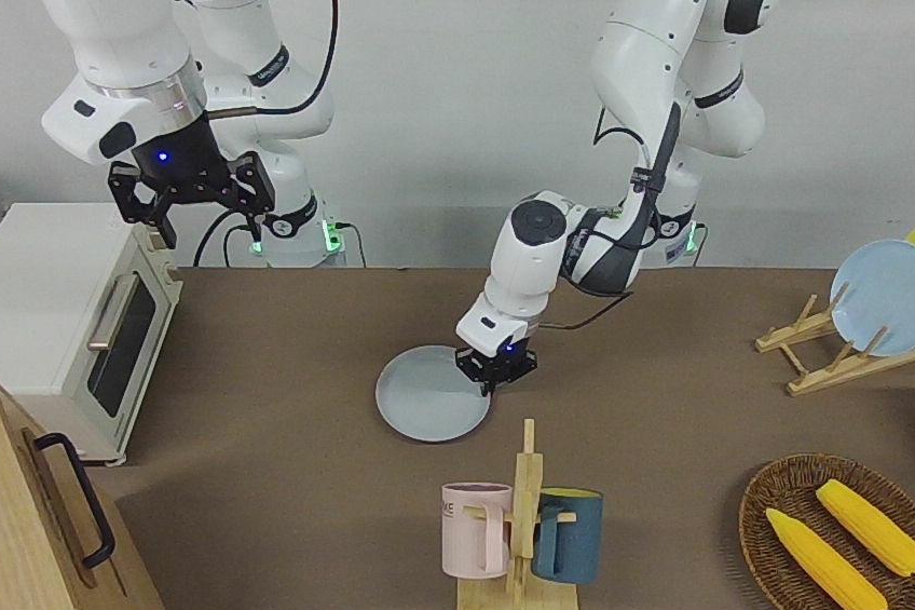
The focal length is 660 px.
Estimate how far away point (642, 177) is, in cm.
84.3
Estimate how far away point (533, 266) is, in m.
0.810
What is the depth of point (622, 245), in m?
0.854
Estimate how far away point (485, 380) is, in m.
1.042
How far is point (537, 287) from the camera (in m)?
0.840
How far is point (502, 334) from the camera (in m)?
0.881
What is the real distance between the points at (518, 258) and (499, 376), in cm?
26.4
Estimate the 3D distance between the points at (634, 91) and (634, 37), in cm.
6.0
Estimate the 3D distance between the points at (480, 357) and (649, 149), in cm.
37.1
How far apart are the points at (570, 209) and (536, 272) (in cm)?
12.0
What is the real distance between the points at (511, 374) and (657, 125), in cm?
41.1
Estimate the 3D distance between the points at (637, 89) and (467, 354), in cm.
42.5
